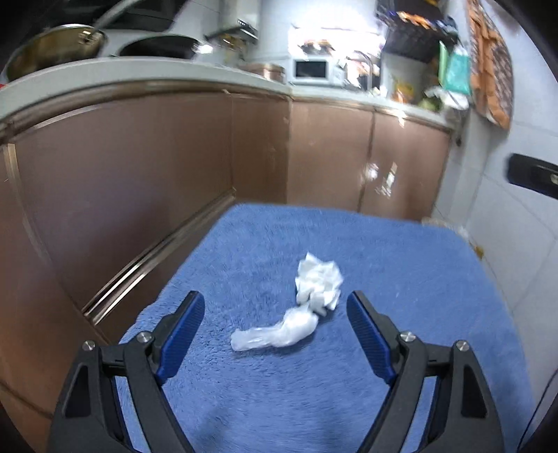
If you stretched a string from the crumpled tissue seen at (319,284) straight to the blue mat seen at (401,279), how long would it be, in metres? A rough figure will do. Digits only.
0.16
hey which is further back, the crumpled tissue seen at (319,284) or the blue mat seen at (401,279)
blue mat
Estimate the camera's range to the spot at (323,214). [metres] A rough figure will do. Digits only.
0.45
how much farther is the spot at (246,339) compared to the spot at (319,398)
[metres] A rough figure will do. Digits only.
0.04
